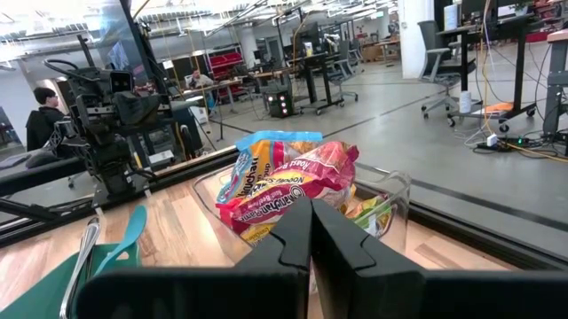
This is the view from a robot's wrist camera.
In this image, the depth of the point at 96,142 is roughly 0.6 metres.
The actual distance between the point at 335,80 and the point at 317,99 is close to 0.5 metres.
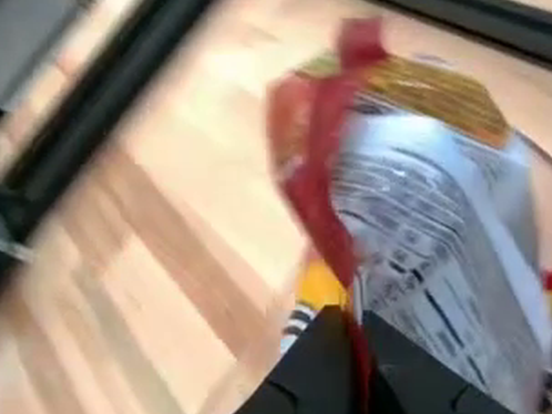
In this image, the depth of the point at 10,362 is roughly 0.5 metres.
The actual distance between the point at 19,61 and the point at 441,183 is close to 2.9 metres.
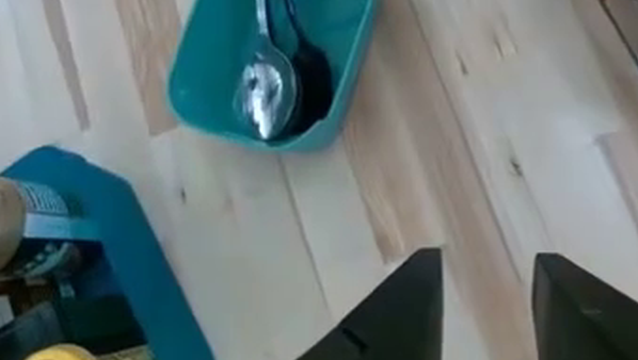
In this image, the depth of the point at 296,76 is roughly 0.4 metres.
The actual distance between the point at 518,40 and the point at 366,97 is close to 0.1 metres.
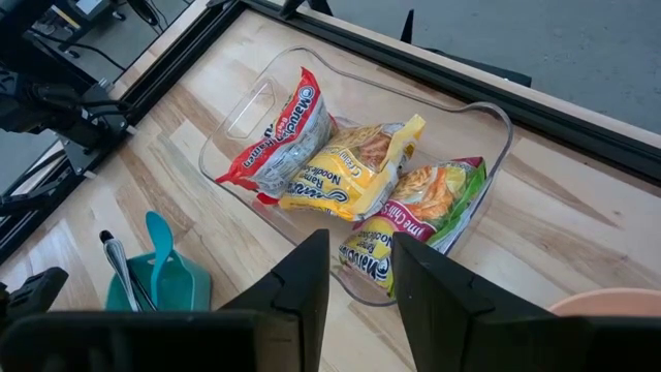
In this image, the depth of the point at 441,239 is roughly 0.2 metres.
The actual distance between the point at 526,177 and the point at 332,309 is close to 0.2 metres.
